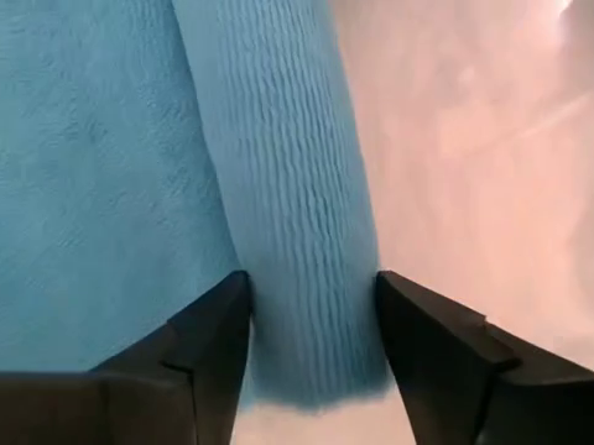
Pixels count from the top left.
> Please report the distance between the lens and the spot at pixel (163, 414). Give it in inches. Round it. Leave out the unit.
2
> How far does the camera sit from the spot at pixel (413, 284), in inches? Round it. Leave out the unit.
4
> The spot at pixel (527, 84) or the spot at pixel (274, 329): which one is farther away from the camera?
spot at pixel (527, 84)
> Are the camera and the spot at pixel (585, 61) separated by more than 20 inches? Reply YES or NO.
NO.
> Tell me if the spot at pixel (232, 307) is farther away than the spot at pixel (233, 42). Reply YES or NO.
NO.
